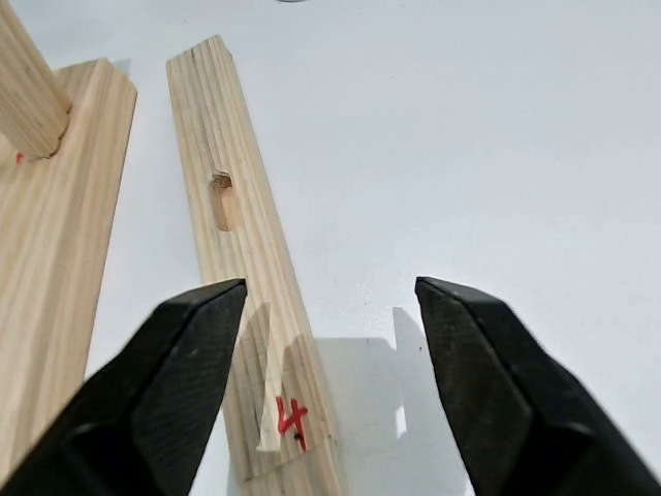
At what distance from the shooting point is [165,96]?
0.667 ft

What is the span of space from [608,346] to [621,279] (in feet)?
0.10

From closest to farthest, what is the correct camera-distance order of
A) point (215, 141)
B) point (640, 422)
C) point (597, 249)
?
point (640, 422) → point (597, 249) → point (215, 141)

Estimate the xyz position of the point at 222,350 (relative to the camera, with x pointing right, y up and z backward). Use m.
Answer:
(-0.029, -0.023, -0.085)

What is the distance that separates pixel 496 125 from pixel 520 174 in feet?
0.10

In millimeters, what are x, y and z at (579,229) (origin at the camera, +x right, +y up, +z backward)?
(108, 15, -135)

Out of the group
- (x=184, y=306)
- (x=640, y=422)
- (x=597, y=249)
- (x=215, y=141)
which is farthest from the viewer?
(x=215, y=141)

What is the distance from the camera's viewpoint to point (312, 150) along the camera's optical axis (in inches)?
6.77

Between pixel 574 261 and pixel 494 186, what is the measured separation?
1.84 inches

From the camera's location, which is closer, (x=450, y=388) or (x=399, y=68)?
(x=450, y=388)

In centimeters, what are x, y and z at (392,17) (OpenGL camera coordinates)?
(4.0, 15.8, -19.9)

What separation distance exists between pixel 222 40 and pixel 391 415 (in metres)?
0.25

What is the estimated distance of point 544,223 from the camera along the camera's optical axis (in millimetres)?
139

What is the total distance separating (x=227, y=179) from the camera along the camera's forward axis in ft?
0.55

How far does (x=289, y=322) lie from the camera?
13.1cm

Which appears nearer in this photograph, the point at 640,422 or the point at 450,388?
the point at 450,388

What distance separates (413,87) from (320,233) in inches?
4.04

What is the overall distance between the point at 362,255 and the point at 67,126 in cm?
18.8

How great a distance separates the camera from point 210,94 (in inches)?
7.53

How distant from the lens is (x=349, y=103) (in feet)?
0.59

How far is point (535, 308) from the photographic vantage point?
0.415 ft

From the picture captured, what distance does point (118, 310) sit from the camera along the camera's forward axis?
0.15 m
